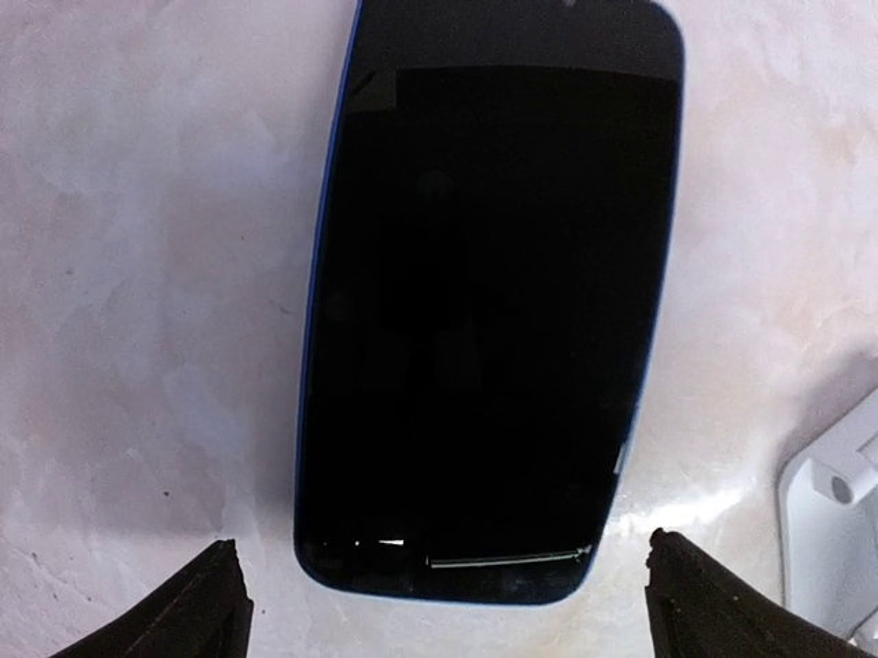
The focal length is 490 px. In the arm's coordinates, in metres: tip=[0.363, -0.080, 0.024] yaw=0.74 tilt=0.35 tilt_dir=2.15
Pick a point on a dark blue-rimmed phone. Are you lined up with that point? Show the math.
Dark blue-rimmed phone: pixel (495, 232)
Where the gripper would land: (443, 552)
Error right in the image ≈ 0.011 m
Error up in the image ≈ 0.070 m
Image right, in the arm's axes = (cos(yaw), sin(yaw)) = (cos(0.74), sin(0.74)) = (0.738, 0.674)
Image up, in the arm's axes = (-sin(yaw), cos(yaw)) = (-0.674, 0.738)
Move = error right × image right + error up × image up = 0.011 × (0.738, 0.674) + 0.070 × (-0.674, 0.738) = (-0.039, 0.059) m
New position = tip + move = (0.363, -0.080) + (-0.039, 0.059) = (0.324, -0.021) m
Length of the move = √((-0.039)² + 0.059²) = 0.071 m
Lined up (within 0.02 m)? 0.071 ≥ 0.02, so no
